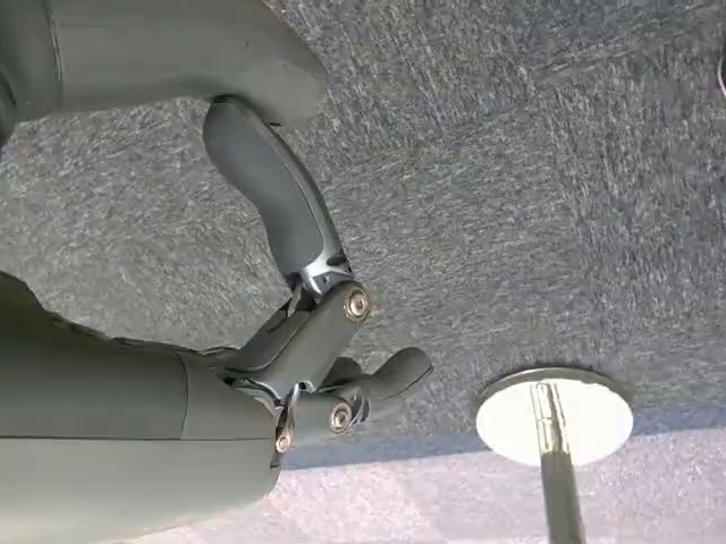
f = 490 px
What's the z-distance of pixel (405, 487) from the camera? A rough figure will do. 134 cm.
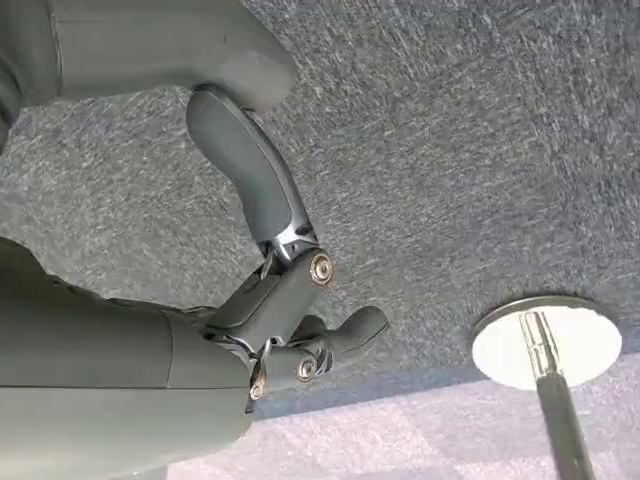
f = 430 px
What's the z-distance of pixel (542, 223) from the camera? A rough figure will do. 79 cm.
